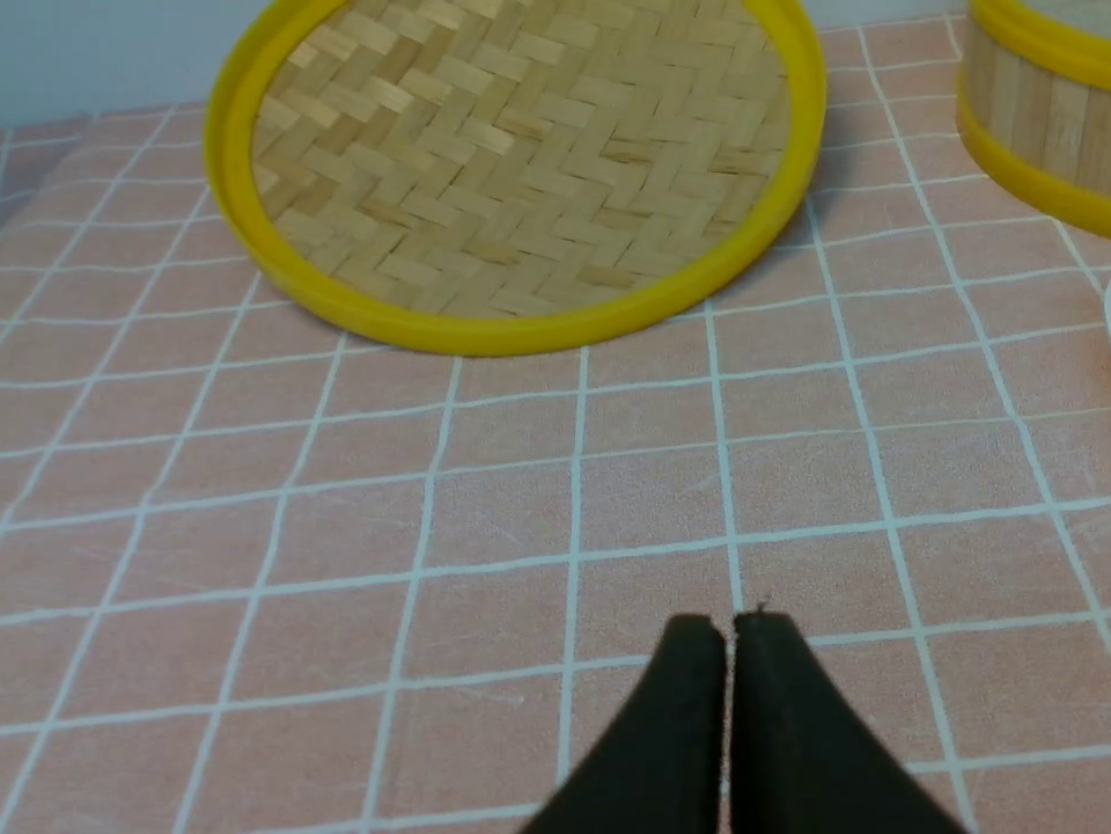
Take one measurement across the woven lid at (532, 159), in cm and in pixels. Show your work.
True size ≈ 22.3 cm
Endpoints: (254, 159), (781, 159)
Size in the image = 781 - 254 = 527 px
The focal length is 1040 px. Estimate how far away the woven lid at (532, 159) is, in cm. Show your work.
Distance from the camera = focal length · true size / size in the image = 1040 · 22.3 / 527 = 44.0 cm
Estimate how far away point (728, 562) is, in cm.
30.6
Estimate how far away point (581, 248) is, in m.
0.425
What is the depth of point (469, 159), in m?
0.461
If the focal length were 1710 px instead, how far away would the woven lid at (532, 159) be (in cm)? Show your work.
Distance from the camera = focal length · true size / size in the image = 1710 · 22.3 / 527 = 72.4 cm
